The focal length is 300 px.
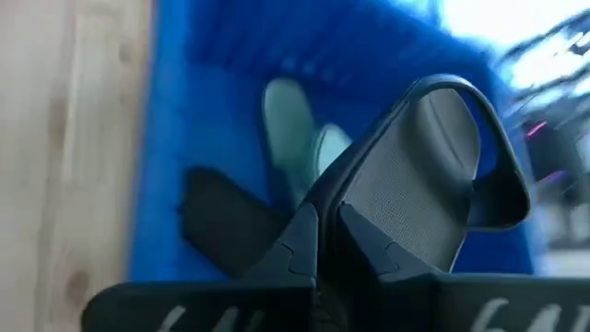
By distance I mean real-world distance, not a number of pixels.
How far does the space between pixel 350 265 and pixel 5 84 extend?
0.41 meters

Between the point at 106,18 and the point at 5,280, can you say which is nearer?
the point at 5,280

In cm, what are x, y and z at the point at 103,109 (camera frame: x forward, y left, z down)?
(35.5, 23.1, -7.0)

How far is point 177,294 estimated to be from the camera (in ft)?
0.12

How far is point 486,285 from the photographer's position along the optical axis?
0.04m

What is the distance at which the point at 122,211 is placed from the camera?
0.34m

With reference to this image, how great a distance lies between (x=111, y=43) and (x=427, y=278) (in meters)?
0.46

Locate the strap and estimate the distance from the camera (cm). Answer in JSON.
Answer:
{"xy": [329, 214], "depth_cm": 9.8}

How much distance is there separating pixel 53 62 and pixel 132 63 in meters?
0.08

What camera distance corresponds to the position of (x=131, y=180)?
0.35m

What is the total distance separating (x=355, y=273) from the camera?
0.238 ft

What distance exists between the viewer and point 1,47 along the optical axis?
0.32m

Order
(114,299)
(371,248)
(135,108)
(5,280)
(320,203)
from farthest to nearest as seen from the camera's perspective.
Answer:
(135,108), (5,280), (320,203), (371,248), (114,299)

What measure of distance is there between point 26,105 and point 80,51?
0.296ft

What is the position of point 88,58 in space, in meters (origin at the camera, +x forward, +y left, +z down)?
(0.360, 0.253, -0.132)

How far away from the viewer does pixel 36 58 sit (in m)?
0.33

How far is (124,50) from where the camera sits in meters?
0.39

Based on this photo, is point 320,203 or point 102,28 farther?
point 102,28
